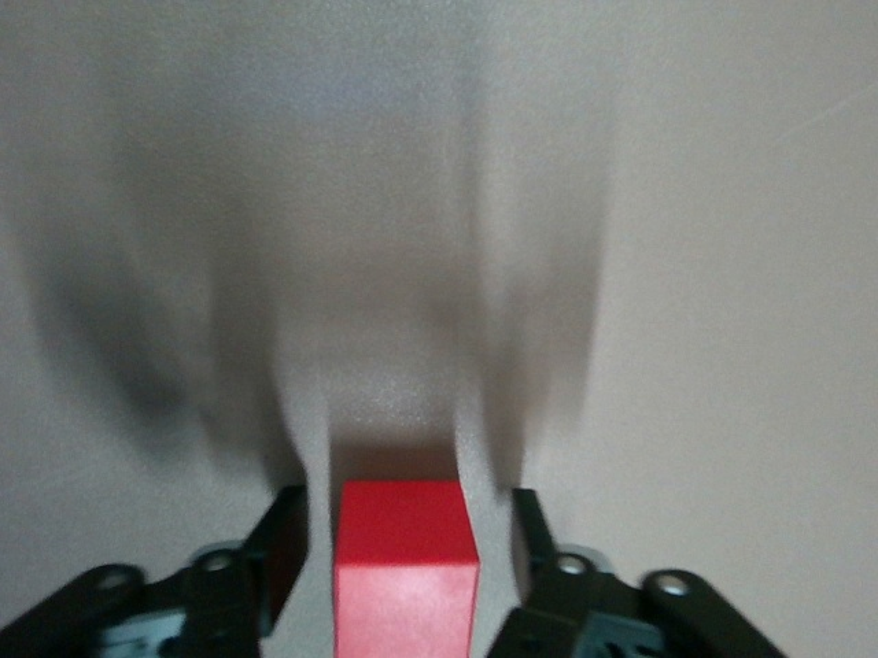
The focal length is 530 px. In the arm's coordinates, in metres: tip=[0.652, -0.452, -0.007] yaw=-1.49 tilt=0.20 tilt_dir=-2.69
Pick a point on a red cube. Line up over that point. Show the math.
Red cube: pixel (406, 558)
Spot straight below the gripper: (409, 535)
Offset right in the picture: about 0.000 m
Offset up in the picture: about 0.021 m (measured parallel to the ground, though from here the point appears below the landing spot)
Picture right, in the arm's axes = (cos(yaw), sin(yaw)) = (cos(-1.49), sin(-1.49)) = (0.081, -0.997)
Picture up, in the arm's axes = (-sin(yaw), cos(yaw)) = (0.997, 0.081)
Move = offset right * picture right + offset up * picture up = 0.000 * (0.081, -0.997) + 0.021 * (0.997, 0.081) = (0.021, 0.002) m
Target = tip + move = (0.652, -0.452) + (0.021, 0.002) = (0.673, -0.450) m
Length of the move = sqrt(0.021^2 + 0.002^2) = 0.021 m
Lined up already (within 0.02 m)? 0.021 >= 0.02, so no
